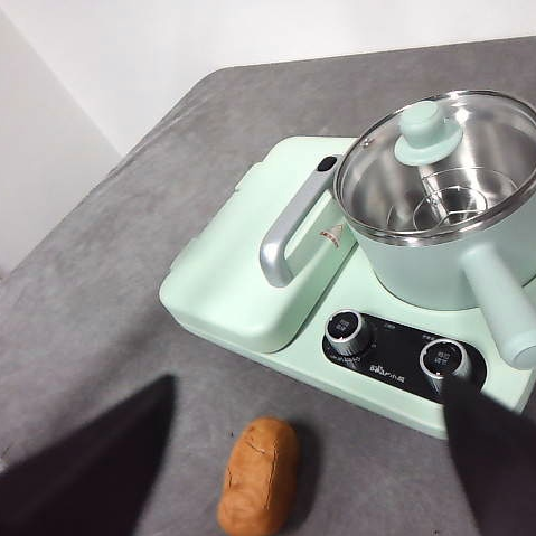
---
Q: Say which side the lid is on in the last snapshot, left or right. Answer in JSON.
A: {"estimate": "right"}
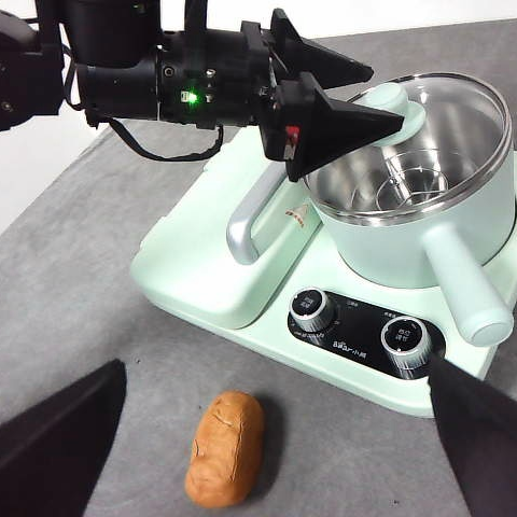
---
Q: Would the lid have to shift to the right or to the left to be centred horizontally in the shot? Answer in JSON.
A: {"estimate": "left"}
